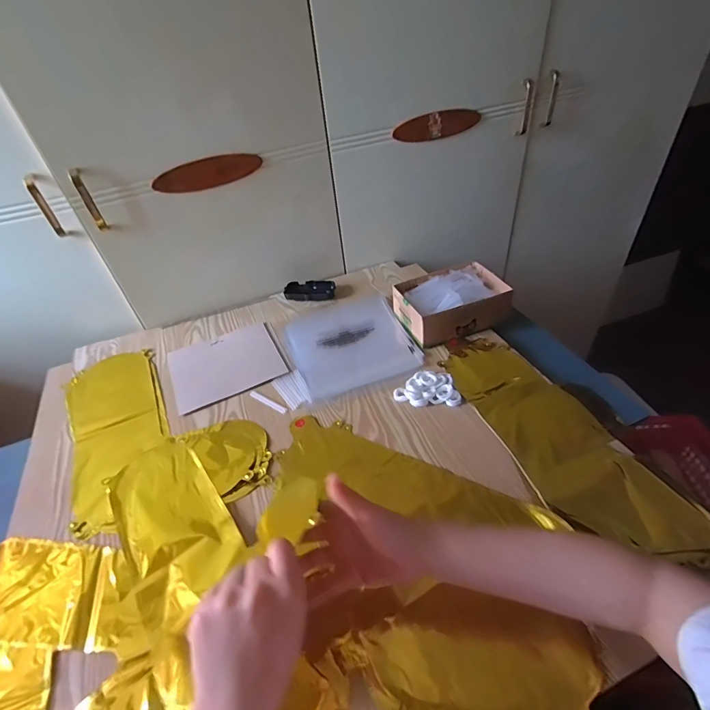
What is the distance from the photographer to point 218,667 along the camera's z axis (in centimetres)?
25.2

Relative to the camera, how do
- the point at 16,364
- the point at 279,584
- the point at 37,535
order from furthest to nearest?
the point at 16,364
the point at 37,535
the point at 279,584

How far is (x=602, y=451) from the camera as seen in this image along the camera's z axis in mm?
533

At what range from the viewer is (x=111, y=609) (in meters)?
0.448

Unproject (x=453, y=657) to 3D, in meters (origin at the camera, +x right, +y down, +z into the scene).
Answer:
(0.098, 0.301, 0.392)

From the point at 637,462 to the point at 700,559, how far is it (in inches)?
4.95

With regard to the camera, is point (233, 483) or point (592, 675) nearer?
point (592, 675)

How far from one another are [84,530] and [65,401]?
10.95 inches

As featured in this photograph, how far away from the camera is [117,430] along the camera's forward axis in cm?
64.2

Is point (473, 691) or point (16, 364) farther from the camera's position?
point (16, 364)

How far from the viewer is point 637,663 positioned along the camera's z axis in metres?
0.371

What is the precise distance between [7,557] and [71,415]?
22.9 centimetres

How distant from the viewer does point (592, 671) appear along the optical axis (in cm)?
37.3

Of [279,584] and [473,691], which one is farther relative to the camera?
[473,691]

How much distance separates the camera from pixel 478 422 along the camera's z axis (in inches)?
23.38

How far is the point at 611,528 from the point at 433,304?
418 mm

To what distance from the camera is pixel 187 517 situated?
1.683 feet

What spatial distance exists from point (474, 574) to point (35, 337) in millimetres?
962

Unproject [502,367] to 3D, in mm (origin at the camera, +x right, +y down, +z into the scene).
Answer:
(248, 21, 660)

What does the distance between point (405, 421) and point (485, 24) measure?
0.779 meters

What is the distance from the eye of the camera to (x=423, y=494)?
1.682 feet

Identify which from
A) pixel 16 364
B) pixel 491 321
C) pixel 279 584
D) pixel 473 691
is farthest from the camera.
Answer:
pixel 16 364

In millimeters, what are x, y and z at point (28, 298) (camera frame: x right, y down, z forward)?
(-680, -117, 818)
